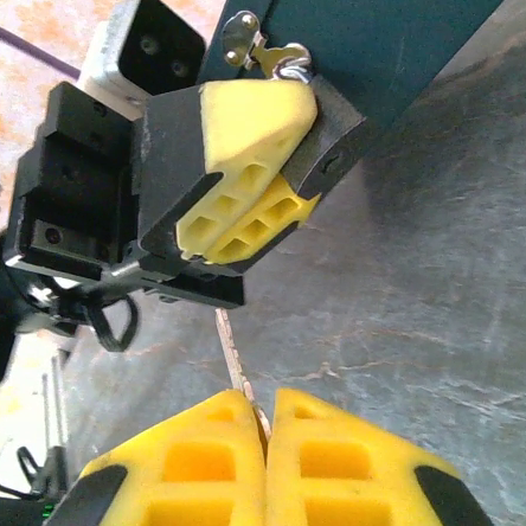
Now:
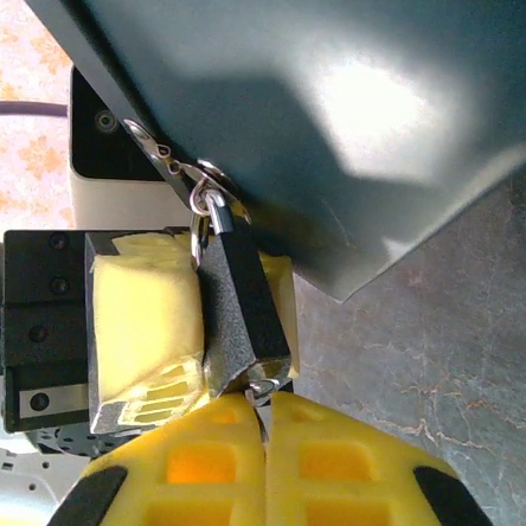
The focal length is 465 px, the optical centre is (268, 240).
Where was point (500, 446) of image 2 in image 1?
[397, 355]
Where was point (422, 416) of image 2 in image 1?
[324, 360]
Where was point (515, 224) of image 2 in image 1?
[409, 202]
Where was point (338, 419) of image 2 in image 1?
on the gripper
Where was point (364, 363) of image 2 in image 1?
[264, 338]
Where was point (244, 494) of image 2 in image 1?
on the gripper
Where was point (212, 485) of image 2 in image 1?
on the gripper
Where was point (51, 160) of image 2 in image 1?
out of view
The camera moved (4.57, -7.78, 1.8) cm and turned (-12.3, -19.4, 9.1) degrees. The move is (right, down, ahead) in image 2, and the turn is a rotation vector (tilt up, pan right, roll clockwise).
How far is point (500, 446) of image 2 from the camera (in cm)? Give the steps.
In image 1: (397, 355)
Lens distortion: small
Without the rotation = (397, 355) rotated by (12.3, 19.4, -9.1) degrees = (598, 225)
Shift in y = 225 - 446 = -221 px
Pixels from centre = 225 - 240 = -15 px
Depth = (focal length × move down - pixels from centre × move ahead) / shift = (465 × (-7.78) - (-15) × 1.8) / (-221) = (-3617.7 - (-27)) / (-221) = -3590.7 / (-221) = 16.2 cm
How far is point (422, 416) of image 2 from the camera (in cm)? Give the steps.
In image 1: (324, 360)
Lens distortion: small
Without the rotation = (324, 360) rotated by (12.3, 19.4, -9.1) degrees = (505, 240)
Shift in y = 240 - 416 = -176 px
Pixels from centre = 240 - 240 = 0 px
Depth = (focal length × move down - pixels from centre × move ahead) / shift = (465 × (-7.78) - 0 × 1.8) / (-176) = (-3617.7 - 0) / (-176) = -3617.7 / (-176) = 20.6 cm
